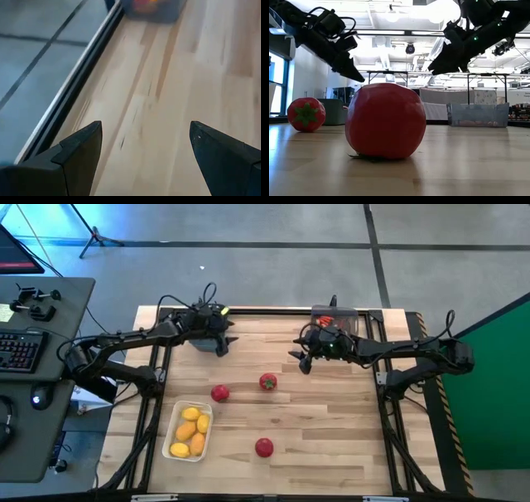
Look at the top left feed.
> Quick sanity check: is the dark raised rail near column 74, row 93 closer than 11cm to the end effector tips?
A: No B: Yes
A
